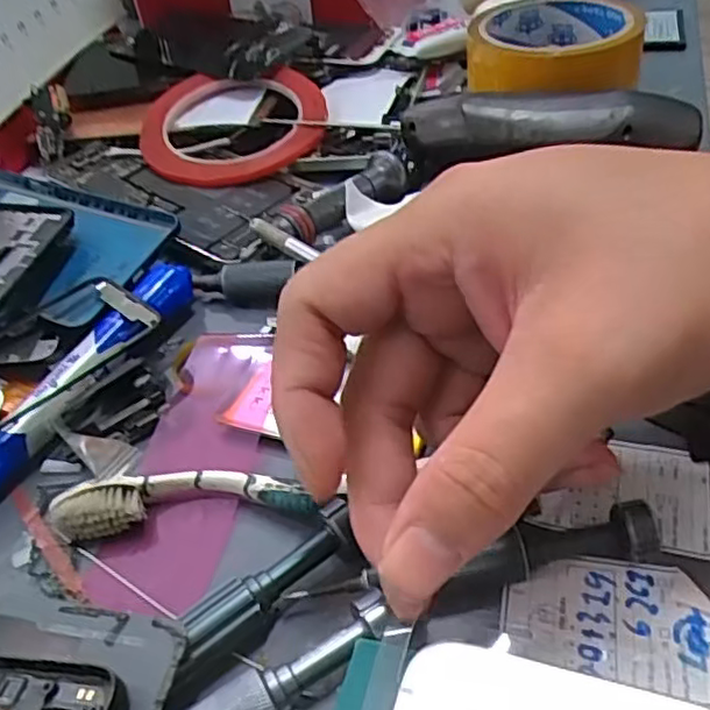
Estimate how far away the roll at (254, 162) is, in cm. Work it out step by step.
Opposite edges: (139, 135), (327, 120)
True size ≈ 10.9 cm
Apparent size = √((327 - 139)² + (135 - 120)²) = 189 px
Focal length ≈ 730 px
Depth = focal length × true size / apparent size = 730 × 10.9 / 189 = 42.1 cm
